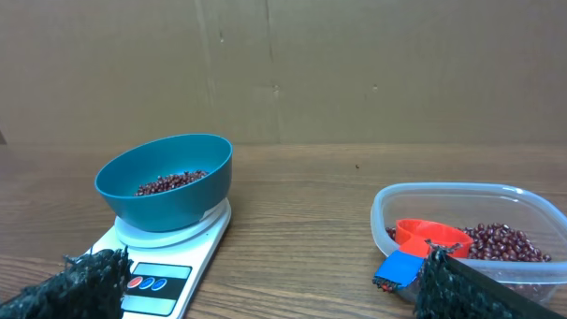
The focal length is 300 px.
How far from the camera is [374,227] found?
0.905 feet

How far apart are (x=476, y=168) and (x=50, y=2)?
88.7 cm

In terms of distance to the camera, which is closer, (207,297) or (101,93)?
(207,297)

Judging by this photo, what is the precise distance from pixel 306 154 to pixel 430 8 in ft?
1.056

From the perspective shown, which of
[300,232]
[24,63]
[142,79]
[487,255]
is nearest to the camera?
[487,255]

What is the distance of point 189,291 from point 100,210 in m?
0.273

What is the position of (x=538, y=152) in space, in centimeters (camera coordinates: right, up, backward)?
(42.6, 1.1, -51.1)

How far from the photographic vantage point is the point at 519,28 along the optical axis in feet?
1.565

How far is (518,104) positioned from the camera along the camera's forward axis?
524 mm

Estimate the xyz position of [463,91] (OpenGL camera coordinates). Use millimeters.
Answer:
(316, 120, -533)

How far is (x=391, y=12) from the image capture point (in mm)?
504

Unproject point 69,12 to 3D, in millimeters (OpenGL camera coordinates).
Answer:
(-454, 312, -624)

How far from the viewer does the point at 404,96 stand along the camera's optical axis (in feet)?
1.832

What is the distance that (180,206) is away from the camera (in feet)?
1.065

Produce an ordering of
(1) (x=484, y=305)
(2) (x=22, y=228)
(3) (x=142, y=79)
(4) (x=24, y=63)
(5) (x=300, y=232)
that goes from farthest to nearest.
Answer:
(4) (x=24, y=63) > (3) (x=142, y=79) > (2) (x=22, y=228) > (5) (x=300, y=232) > (1) (x=484, y=305)

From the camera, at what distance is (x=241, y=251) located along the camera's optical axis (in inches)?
14.50

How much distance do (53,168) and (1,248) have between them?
0.282 meters

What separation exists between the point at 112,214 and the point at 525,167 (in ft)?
2.115

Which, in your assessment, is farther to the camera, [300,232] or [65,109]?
[65,109]

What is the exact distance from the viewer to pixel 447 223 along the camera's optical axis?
330 millimetres

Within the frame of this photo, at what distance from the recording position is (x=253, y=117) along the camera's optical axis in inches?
25.19

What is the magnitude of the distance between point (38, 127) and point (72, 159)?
19.7 cm

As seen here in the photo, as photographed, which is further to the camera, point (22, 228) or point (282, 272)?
point (22, 228)
